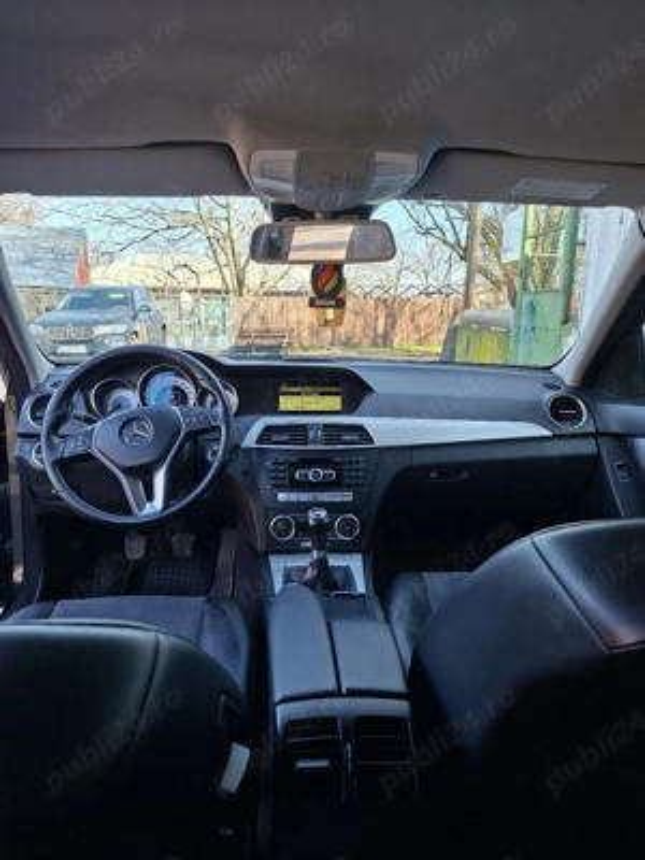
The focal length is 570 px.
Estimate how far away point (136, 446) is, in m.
1.113
